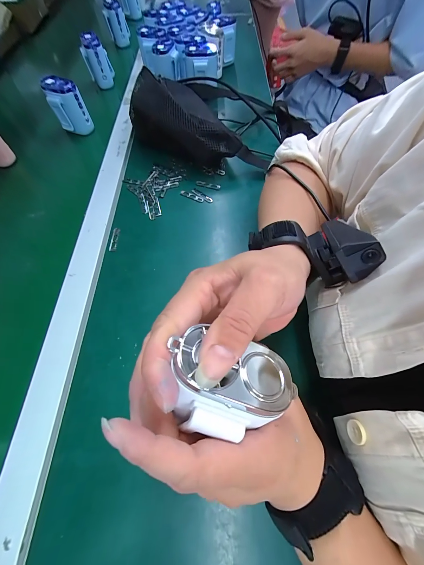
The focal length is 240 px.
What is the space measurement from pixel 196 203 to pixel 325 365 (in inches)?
12.01

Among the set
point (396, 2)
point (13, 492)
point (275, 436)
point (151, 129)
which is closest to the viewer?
point (275, 436)

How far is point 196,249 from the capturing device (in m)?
0.347

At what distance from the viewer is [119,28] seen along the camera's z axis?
2.191 ft

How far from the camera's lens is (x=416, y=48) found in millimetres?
500

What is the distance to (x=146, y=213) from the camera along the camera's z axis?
1.259 ft

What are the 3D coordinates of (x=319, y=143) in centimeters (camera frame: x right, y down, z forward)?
(12.4, -15.9, 27.0)

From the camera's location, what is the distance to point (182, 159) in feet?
1.413

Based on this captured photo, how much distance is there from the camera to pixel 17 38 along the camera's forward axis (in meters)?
0.703

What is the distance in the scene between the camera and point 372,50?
1.827 feet

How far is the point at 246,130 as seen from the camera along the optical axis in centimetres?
46.9

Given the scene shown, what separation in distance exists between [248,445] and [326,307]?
125 millimetres

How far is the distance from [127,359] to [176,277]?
12.2cm

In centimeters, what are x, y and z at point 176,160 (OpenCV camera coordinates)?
(-6.5, -22.5, 43.5)

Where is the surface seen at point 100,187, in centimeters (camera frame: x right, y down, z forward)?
(-19.9, -17.0, 42.0)

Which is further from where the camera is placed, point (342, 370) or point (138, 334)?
point (138, 334)

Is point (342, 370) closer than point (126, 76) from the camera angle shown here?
Yes

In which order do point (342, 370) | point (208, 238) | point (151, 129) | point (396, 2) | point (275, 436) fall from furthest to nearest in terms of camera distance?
1. point (396, 2)
2. point (151, 129)
3. point (208, 238)
4. point (342, 370)
5. point (275, 436)

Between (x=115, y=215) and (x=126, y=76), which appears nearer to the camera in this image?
(x=115, y=215)

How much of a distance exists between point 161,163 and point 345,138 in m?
0.318

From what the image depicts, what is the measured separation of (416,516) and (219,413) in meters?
0.122

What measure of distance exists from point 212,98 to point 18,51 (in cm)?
68.1

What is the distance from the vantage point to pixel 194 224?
370 millimetres
